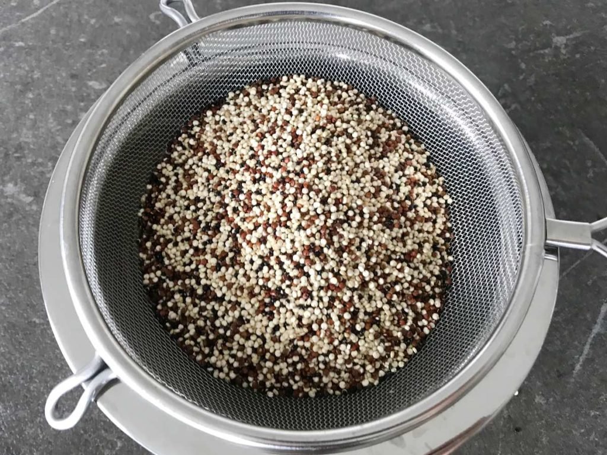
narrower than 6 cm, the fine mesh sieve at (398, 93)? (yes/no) no
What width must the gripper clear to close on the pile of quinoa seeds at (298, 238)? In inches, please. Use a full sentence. The true width of the pile of quinoa seeds at (298, 238) is 4.0 in.
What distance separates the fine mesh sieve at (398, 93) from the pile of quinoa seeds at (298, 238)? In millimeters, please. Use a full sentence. In the real scene, the fine mesh sieve at (398, 93) and the pile of quinoa seeds at (298, 238) are separated by 69 mm, point to point.
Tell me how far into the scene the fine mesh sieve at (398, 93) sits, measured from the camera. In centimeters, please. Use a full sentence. In this image, the depth of the fine mesh sieve at (398, 93) is roughly 27.1 cm.
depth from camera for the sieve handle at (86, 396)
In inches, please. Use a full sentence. From where the picture was taken, the sieve handle at (86, 396) is about 8.1 in away.
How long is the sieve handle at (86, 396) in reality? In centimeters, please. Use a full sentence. A ruler laid along the sieve handle at (86, 396) would read about 2.2 cm.
